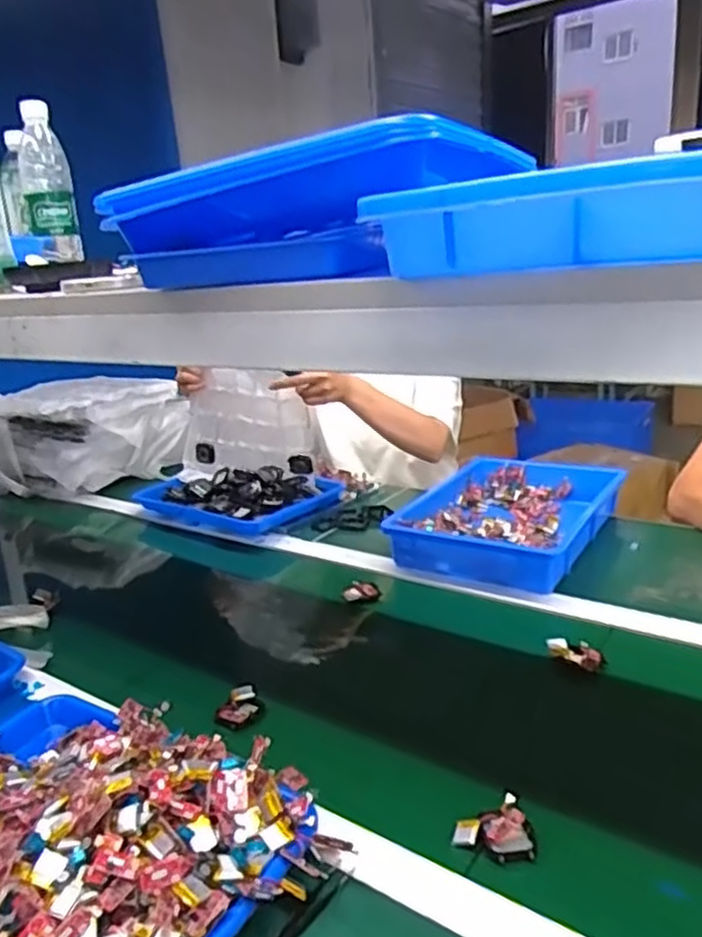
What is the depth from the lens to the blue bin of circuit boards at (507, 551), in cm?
107.0
